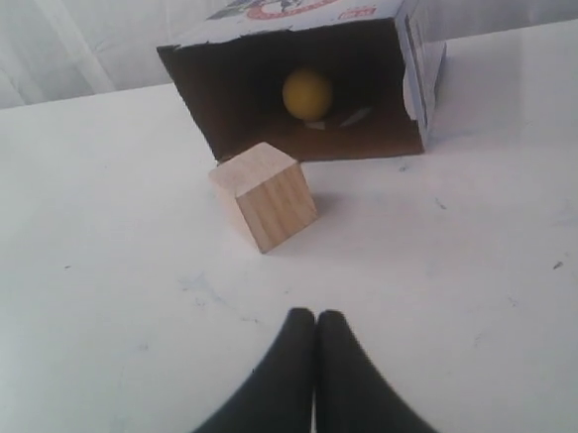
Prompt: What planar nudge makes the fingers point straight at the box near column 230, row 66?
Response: Left by 7.8 centimetres, up by 4.2 centimetres

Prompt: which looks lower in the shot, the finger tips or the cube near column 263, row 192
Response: The finger tips

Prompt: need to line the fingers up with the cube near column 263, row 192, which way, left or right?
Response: Left

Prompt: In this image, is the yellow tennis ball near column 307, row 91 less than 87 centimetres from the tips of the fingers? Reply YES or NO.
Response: YES

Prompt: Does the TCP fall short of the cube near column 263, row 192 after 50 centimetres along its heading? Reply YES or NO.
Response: NO

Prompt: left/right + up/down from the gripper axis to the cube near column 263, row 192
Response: Left by 3.8 centimetres, down by 4.3 centimetres

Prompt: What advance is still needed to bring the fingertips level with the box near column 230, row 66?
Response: 40.0 centimetres

